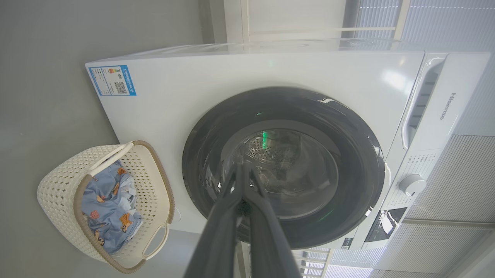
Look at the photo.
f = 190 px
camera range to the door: 38.5 cm
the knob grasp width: 5.0 cm
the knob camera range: 40.8 cm
